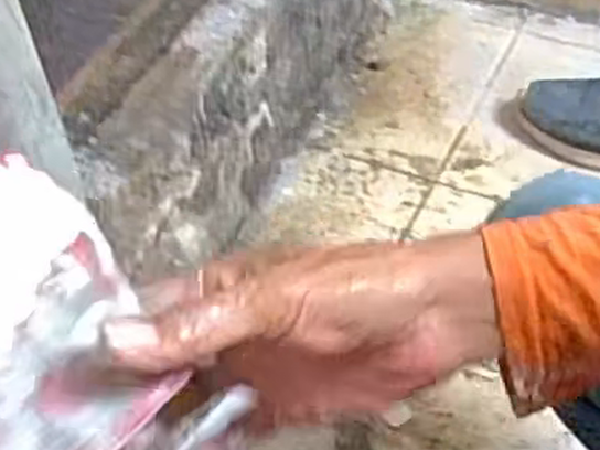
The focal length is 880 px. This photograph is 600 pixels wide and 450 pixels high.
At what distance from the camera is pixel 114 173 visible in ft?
2.37

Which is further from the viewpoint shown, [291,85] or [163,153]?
[291,85]

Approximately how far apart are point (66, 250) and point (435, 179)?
0.66 metres

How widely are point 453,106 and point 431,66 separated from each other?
3.12 inches

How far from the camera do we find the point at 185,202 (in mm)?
810

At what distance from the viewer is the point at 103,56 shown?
34.60 inches

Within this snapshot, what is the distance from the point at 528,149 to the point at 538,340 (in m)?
0.62

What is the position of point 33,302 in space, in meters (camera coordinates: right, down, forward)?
(-0.109, 0.032, 0.364)

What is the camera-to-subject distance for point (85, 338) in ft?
1.18

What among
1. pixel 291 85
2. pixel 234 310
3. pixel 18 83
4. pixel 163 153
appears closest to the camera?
pixel 234 310

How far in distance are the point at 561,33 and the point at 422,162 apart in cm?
30.5

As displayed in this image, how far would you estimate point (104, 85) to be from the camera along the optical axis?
0.84 meters

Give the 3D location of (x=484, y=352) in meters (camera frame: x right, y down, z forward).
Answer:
(0.080, 0.055, 0.376)

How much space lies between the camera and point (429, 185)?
0.98 m

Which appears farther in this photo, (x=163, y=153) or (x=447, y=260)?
(x=163, y=153)

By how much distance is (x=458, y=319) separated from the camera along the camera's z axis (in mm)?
371

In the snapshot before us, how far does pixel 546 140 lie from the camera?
965 mm

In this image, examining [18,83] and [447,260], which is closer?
[447,260]

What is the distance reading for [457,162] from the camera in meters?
0.99

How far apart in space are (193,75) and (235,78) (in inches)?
2.05

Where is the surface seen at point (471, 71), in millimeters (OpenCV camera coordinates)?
(213, -189, 1109)

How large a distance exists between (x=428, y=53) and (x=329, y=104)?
161mm

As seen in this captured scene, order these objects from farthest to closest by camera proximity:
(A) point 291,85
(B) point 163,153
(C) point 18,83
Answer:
(A) point 291,85 > (B) point 163,153 > (C) point 18,83
